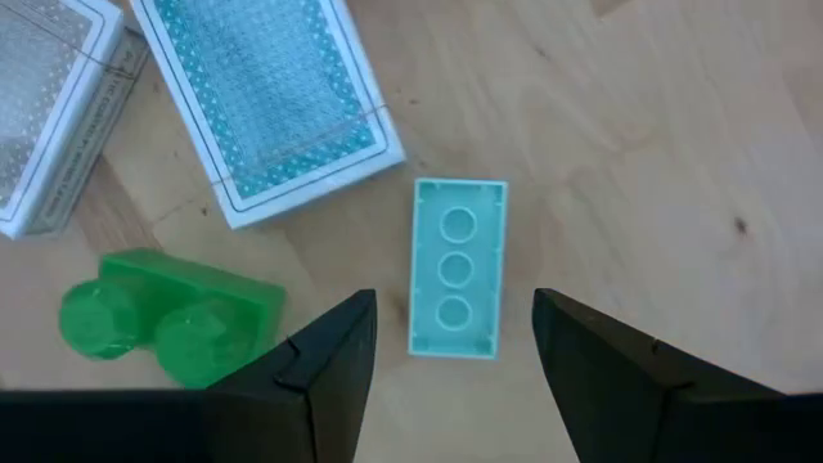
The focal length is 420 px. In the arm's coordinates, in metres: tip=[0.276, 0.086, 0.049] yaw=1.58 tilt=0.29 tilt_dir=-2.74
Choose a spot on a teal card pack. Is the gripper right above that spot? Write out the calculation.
Teal card pack: at (262, 95)
Where the gripper would land: (454, 281)
Gap right in the image ~ -0.064 m
Gap up in the image ~ 0.062 m
Image right, in the arm's axes = (cos(yaw), sin(yaw)) = (cos(1.58), sin(1.58)) = (-0.009, 1.000)
Image up, in the arm's axes = (-sin(yaw), cos(yaw)) = (-1.000, -0.009)
Move = gap right * image right + gap up * image up = -0.064 * (-0.009, 1.000) + 0.062 * (-1.000, -0.009) = (-0.061, -0.065) m
Goal = tip + move = (0.276, 0.086) + (-0.061, -0.065) = (0.215, 0.021) m
Length of the move = sqrt((-0.061)**2 + (-0.065)**2) = 0.089 m
Lined up (within 0.02 m)? 0.089 >= 0.02, so no
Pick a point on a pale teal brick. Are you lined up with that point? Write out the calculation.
Pale teal brick: at (458, 265)
Where the gripper would land: (454, 281)
Gap right in the image ~ 0.001 m
Gap up in the image ~ 0.005 m
Image right, in the arm's axes = (cos(yaw), sin(yaw)) = (cos(1.58), sin(1.58)) = (-0.009, 1.000)
Image up, in the arm's axes = (-sin(yaw), cos(yaw)) = (-1.000, -0.009)
Move = gap right * image right + gap up * image up = 0.001 * (-0.009, 1.000) + 0.005 * (-1.000, -0.009) = (-0.005, 0.001) m
Goal = tip + move = (0.276, 0.086) + (-0.005, 0.001) = (0.271, 0.087) m
Length of the move = sqrt((-0.005)**2 + 0.001**2) = 0.005 m
Lined up (within 0.02 m)? 0.005 < 0.02, so yes
